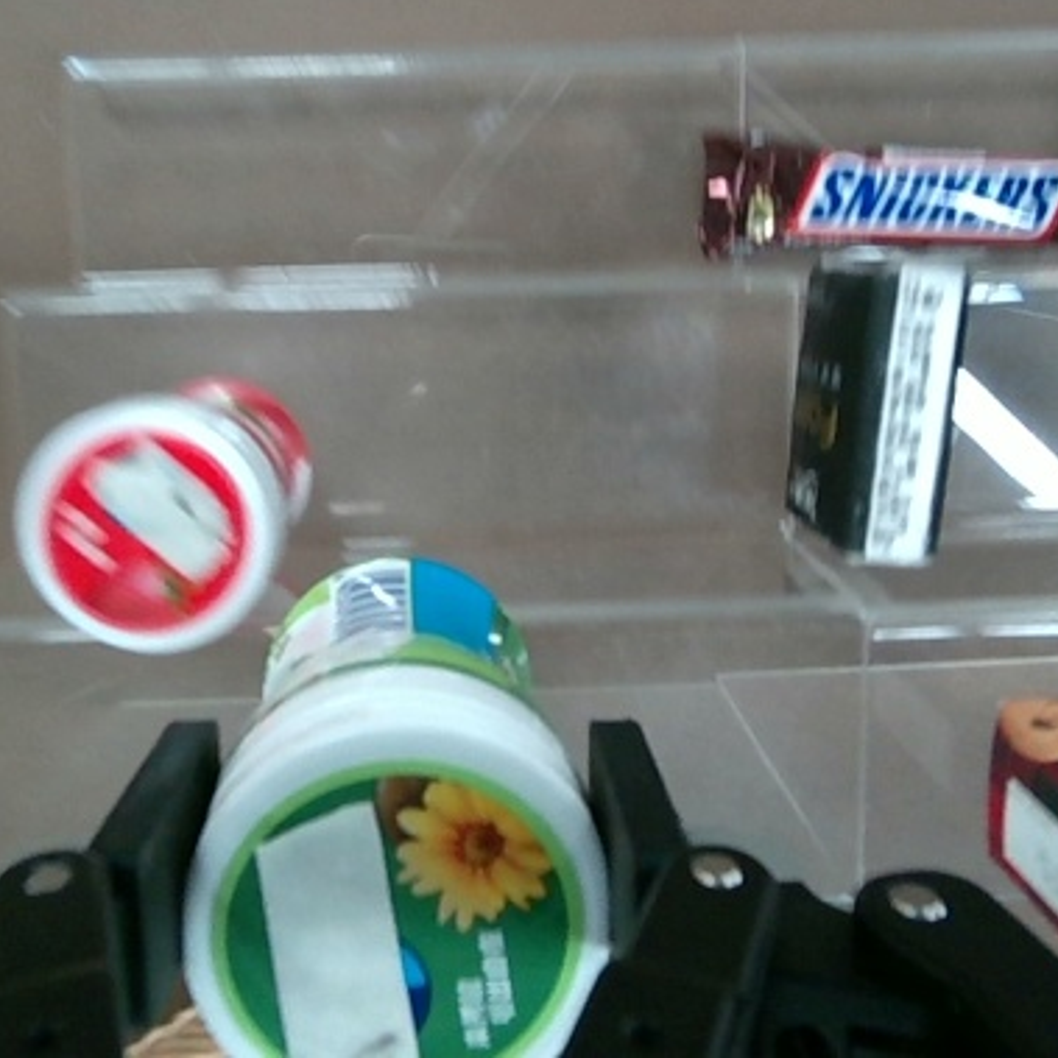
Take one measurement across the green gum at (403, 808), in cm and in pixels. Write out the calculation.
Physical size ≈ 4.6 cm
Edges: (213, 808), (587, 808)
Apparent size = 587 − 213 = 374 px
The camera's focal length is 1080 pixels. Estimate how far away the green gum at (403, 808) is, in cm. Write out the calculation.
Depth = focal length × physical size / apparent size = 1080 × 4.6 / 374 = 13.3 cm
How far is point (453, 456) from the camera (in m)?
0.375
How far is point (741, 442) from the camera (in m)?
0.373
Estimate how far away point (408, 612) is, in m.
0.181
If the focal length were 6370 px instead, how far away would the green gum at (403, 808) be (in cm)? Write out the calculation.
Depth = focal length × physical size / apparent size = 6370 × 4.6 / 374 = 78.3 cm
